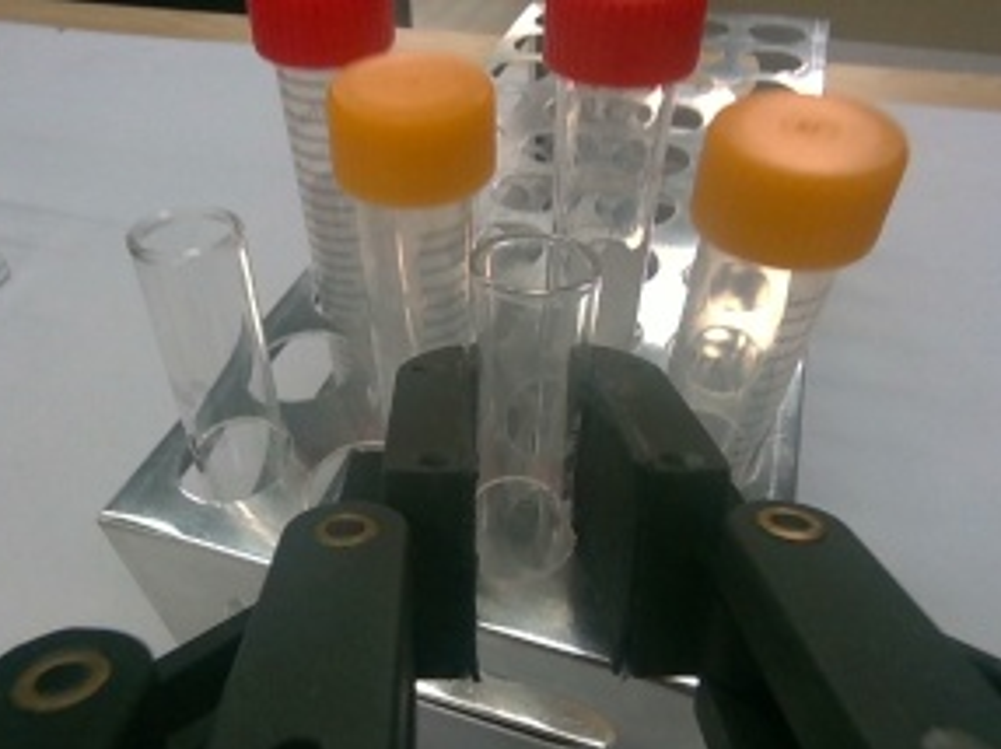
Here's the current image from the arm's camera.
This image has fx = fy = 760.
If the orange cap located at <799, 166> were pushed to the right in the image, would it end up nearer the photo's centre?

no

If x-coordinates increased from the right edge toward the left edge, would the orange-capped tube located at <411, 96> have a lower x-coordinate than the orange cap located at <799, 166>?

no

